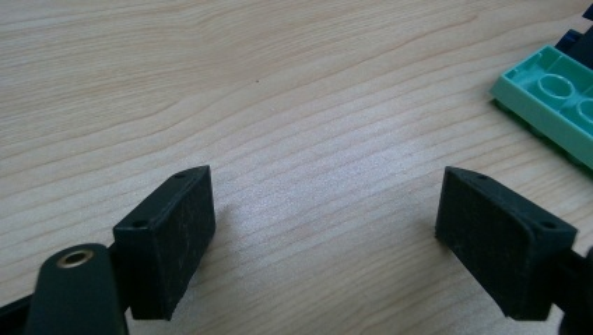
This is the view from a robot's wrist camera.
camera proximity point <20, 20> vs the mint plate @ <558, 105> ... the mint plate @ <558, 105>
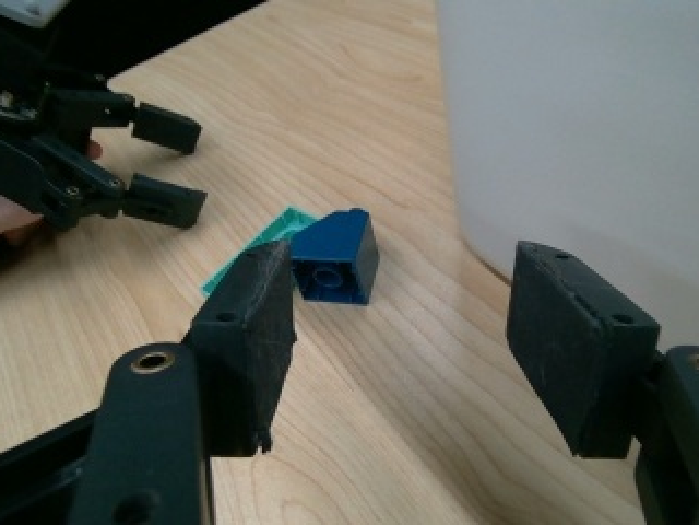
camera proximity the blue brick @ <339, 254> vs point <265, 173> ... the blue brick @ <339, 254>
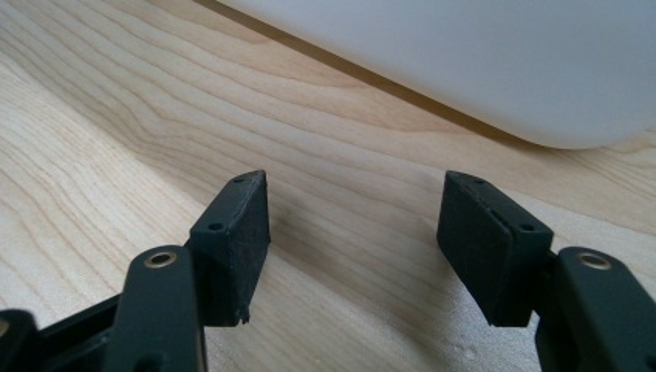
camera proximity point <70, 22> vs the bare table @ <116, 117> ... the bare table @ <116, 117>
